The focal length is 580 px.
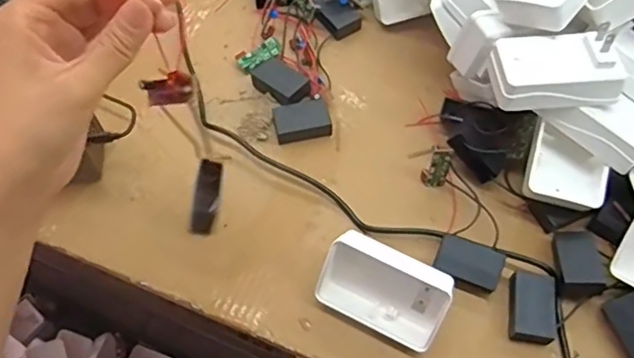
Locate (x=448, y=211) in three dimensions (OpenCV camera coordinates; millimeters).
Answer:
(107, 26, 474)

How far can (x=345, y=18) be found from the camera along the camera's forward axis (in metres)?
0.560

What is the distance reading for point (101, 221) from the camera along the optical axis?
0.471m

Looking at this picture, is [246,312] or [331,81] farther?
[331,81]

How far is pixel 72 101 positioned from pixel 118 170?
211mm

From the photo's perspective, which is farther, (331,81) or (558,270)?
(331,81)

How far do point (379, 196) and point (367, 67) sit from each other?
138 mm

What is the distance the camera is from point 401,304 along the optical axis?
16.75 inches

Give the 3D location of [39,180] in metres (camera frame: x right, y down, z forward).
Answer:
(-0.143, 0.001, 0.300)

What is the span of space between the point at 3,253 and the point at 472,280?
1.018 feet

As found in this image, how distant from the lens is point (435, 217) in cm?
47.1

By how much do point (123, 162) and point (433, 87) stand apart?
0.282 meters

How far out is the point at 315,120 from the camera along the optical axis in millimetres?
498

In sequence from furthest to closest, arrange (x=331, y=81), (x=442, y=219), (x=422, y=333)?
(x=331, y=81)
(x=442, y=219)
(x=422, y=333)

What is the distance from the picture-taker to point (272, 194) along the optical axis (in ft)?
1.577

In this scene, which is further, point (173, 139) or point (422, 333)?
point (173, 139)

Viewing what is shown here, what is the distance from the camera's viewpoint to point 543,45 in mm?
434

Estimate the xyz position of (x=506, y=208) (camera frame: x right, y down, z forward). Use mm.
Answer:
(155, 24, 473)

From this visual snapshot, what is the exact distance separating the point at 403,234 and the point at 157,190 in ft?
0.671

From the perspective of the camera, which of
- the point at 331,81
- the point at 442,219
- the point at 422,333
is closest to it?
the point at 422,333

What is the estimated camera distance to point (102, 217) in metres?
0.472

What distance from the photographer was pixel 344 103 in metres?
0.525

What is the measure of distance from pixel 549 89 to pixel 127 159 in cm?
34.2
